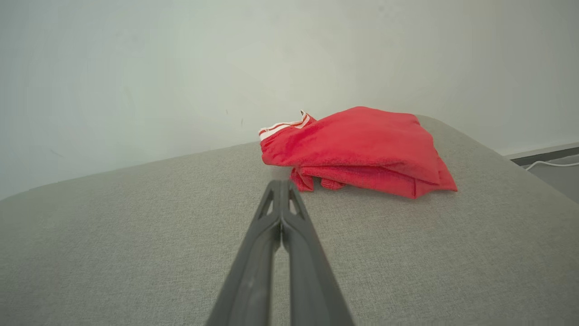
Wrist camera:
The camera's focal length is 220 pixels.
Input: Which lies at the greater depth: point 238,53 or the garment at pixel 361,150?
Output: Point 238,53
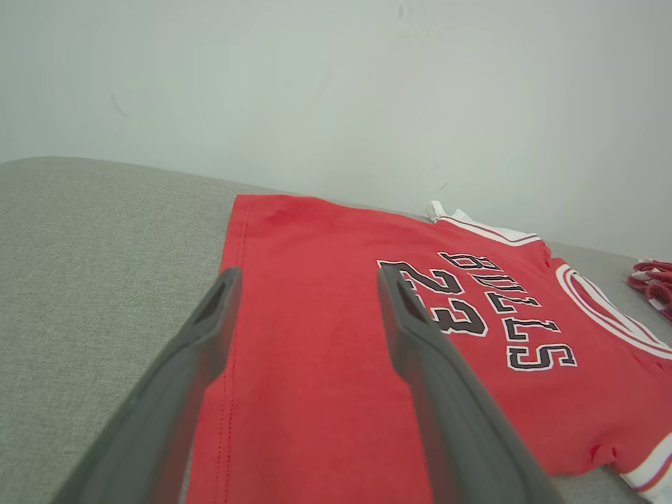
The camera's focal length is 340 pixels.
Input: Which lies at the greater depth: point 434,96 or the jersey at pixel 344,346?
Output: Point 434,96
